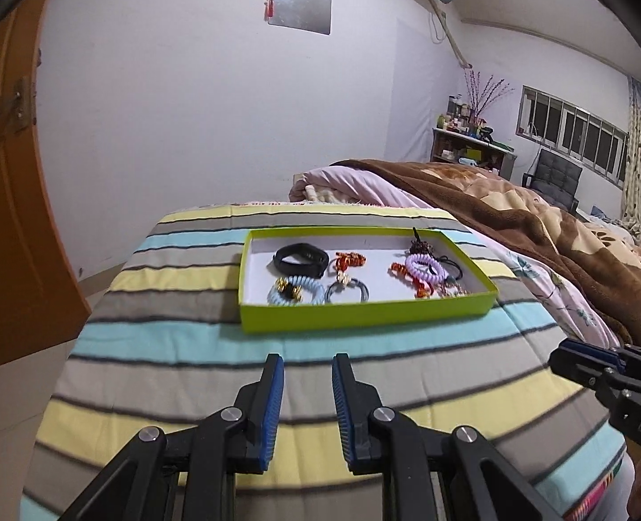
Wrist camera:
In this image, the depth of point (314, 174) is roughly 0.806 m.
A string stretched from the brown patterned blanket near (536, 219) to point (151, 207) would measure 1.511 m.
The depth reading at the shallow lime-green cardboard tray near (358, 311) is 0.238 m.
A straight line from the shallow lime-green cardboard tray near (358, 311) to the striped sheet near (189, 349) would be 0.154 m long.
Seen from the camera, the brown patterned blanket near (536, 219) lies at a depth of 0.637 m.
